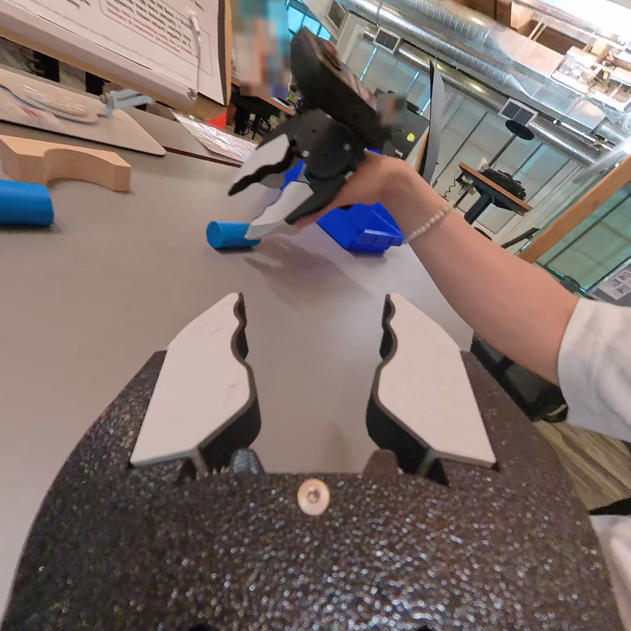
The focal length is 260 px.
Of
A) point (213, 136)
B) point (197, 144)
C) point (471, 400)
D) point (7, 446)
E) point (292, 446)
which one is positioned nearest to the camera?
point (471, 400)

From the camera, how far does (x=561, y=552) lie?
45mm

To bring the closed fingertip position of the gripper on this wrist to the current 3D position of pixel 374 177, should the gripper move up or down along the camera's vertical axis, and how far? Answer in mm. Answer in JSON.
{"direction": "up", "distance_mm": 139}

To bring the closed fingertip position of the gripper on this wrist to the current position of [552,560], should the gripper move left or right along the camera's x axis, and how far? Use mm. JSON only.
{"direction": "right", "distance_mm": 40}

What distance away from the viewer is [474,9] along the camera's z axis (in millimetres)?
4482

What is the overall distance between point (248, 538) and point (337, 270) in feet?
1.33

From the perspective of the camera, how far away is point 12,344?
14.6 centimetres

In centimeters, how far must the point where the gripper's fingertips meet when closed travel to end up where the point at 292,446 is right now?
10.9

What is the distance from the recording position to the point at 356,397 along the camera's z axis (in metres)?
0.25

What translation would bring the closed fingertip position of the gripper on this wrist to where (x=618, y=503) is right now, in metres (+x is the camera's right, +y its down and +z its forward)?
(0.451, 0.291, 0.251)

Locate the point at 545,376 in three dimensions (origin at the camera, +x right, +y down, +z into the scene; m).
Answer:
(0.259, 0.069, 0.298)

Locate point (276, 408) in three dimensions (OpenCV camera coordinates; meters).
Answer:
(-0.029, 0.070, 0.197)

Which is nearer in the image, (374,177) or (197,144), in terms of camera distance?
(374,177)

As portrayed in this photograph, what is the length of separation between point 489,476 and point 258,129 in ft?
18.01

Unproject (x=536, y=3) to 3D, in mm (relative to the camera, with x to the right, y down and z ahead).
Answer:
(2578, -3638, 3083)

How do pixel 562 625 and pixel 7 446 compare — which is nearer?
pixel 562 625

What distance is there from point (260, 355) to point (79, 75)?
360.7 cm

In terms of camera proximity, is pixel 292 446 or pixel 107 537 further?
pixel 292 446

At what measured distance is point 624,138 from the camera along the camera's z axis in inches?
157.65

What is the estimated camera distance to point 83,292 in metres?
0.19

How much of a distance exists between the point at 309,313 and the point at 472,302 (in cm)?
18.7

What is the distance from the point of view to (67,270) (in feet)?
0.64

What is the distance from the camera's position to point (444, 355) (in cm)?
8.7

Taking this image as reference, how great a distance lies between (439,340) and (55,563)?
0.344ft

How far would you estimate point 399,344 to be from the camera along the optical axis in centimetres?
9.2

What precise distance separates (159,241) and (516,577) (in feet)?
1.04

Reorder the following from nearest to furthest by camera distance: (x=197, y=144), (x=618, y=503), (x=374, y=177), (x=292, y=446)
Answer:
(x=292, y=446) < (x=374, y=177) < (x=618, y=503) < (x=197, y=144)
